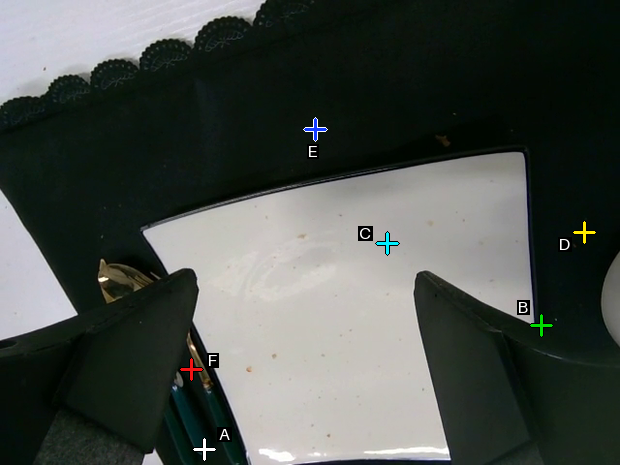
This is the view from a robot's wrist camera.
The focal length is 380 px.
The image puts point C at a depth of 21.5 cm.
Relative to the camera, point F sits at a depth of 29.3 cm.
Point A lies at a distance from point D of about 31.9 cm.
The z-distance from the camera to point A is 31.3 cm.
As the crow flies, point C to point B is 10.6 cm.
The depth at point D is 20.1 cm.
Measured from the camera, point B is 22.5 cm away.
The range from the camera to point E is 20.8 cm.
